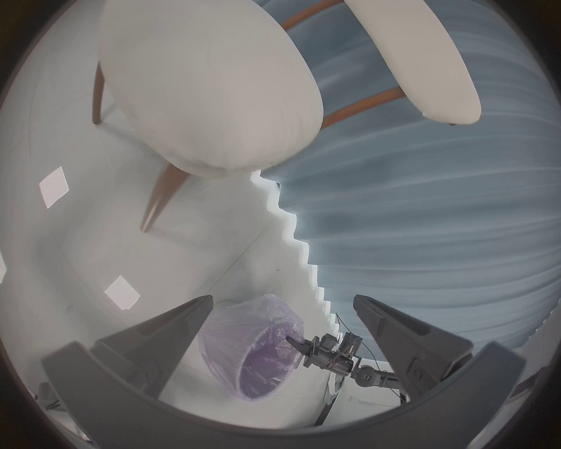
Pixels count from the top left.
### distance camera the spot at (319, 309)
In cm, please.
about 104.4 cm

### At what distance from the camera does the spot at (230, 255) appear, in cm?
about 59.0 cm

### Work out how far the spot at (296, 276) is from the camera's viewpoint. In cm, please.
about 89.3 cm

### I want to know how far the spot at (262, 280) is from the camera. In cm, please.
about 68.8 cm

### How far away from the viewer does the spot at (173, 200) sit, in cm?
about 45.2 cm

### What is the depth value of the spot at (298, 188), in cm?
about 72.1 cm

